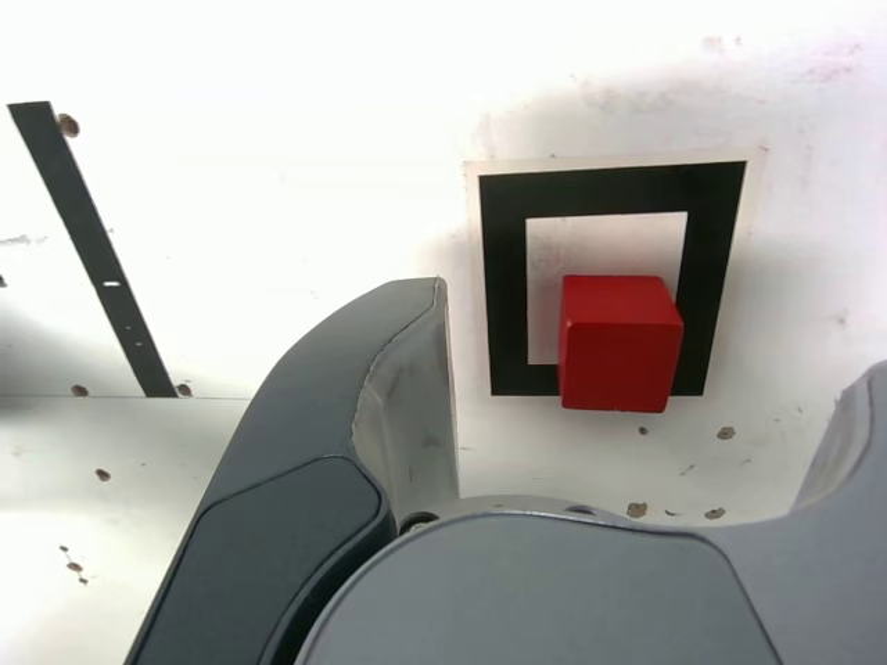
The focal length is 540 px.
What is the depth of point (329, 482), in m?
0.071
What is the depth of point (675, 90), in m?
0.186
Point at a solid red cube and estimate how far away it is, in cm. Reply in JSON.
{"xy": [620, 322], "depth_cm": 18.9}
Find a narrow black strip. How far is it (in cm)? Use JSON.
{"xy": [35, 118], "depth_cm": 22.1}
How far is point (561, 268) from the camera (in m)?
0.225
